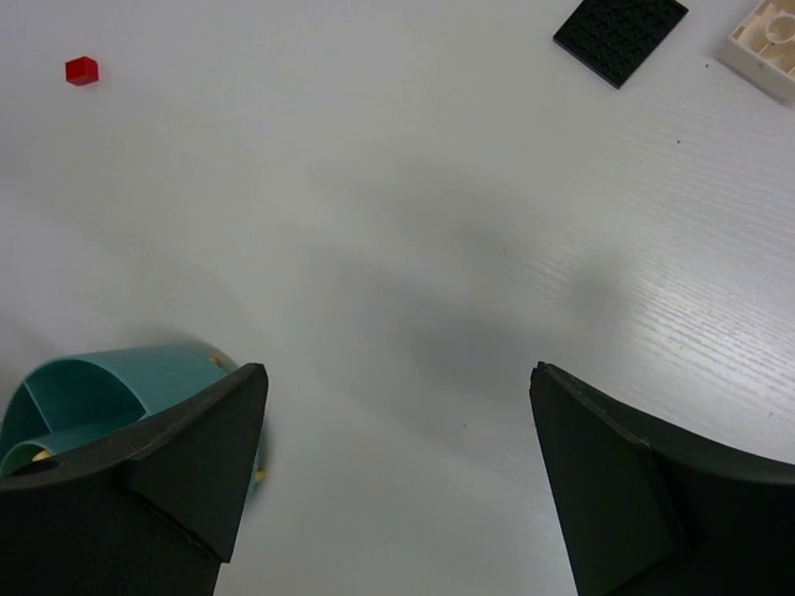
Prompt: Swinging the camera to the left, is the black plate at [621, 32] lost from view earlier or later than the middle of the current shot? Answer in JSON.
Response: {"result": "earlier"}

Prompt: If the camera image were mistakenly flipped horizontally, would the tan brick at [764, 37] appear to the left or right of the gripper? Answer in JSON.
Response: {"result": "left"}

